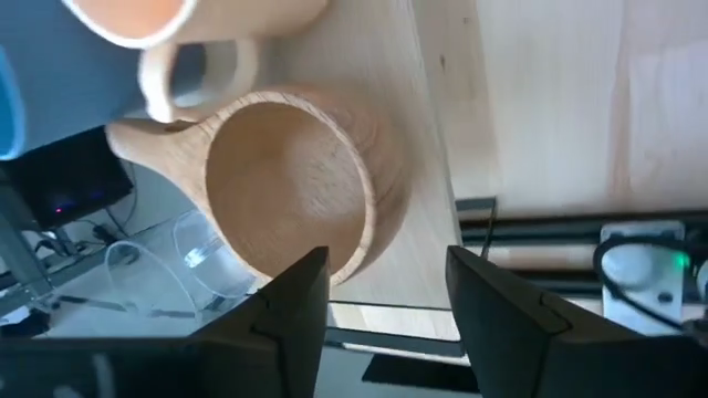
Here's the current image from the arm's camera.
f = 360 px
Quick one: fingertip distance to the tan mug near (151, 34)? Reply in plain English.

The distance from the fingertips to the tan mug near (151, 34) is 4.3 in.

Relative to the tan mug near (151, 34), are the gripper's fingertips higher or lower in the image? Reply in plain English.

The gripper's fingertips are lower in the image.

